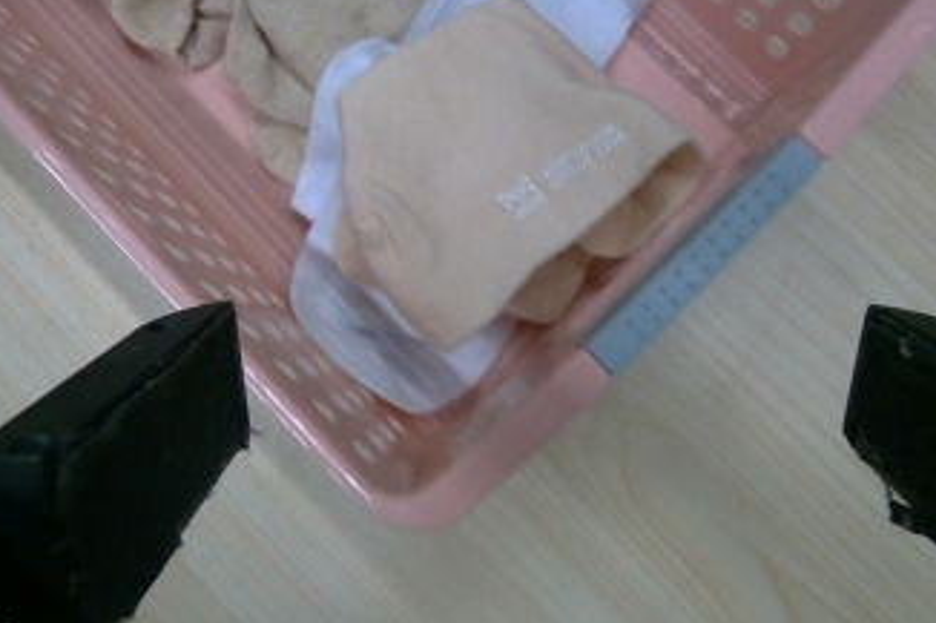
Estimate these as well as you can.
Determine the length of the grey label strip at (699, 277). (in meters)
Around 0.077 m, longest side.

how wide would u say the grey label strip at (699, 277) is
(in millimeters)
Maybe 12 mm.

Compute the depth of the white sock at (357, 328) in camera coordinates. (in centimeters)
That's 22.4 cm.

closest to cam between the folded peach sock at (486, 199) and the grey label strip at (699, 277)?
The grey label strip is in front.

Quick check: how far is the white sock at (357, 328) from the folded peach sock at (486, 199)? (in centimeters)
I get 6.8 cm.

